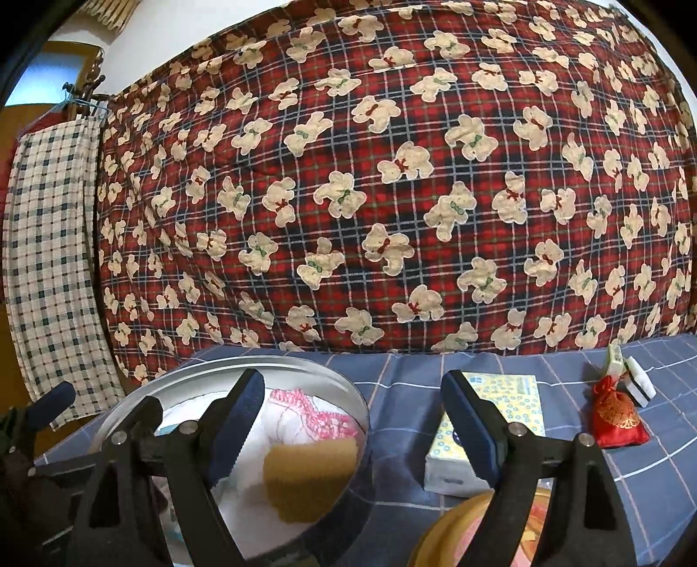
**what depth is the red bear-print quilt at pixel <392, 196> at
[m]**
0.345 m.

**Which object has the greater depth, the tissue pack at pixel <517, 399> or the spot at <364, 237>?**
The spot at <364, 237>.

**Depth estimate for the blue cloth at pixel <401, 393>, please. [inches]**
12.7 in.

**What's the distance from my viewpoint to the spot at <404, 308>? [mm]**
395 mm.

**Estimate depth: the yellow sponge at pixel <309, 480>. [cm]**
13.4 cm.

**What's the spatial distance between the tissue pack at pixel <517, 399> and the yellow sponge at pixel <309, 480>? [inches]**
7.3 in.

